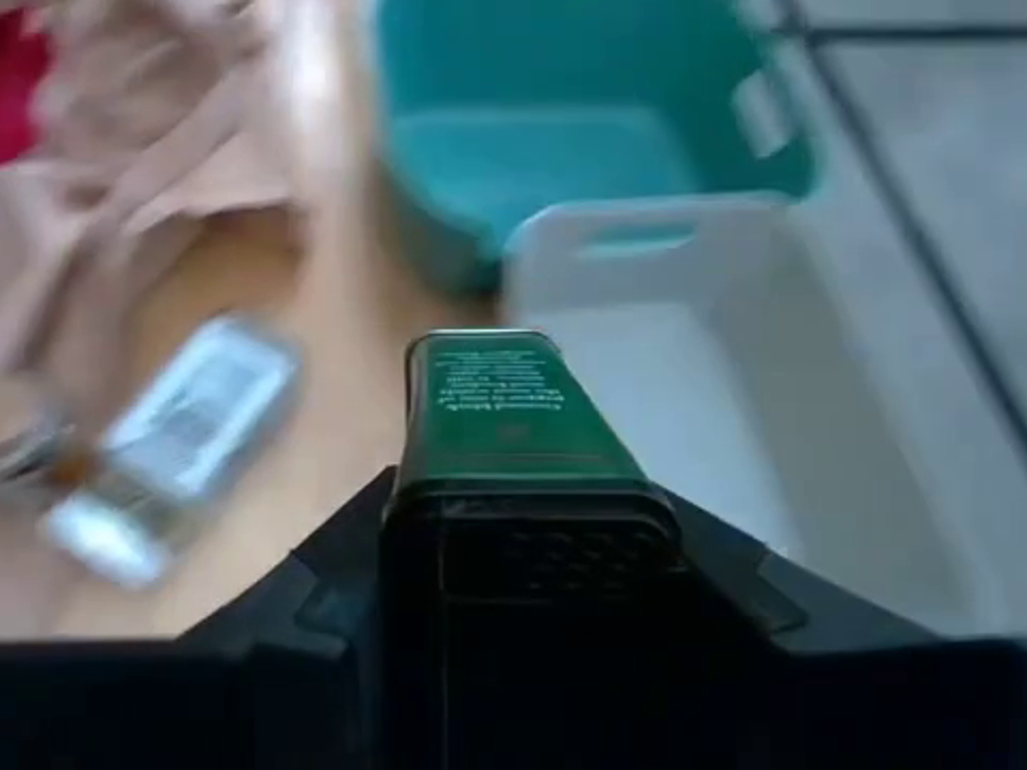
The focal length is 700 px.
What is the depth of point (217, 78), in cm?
32.8
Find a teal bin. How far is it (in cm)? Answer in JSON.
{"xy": [563, 99], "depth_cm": 40.7}
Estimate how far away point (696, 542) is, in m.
0.077
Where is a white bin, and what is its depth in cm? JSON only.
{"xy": [696, 328], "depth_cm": 36.9}
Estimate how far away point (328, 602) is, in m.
0.066
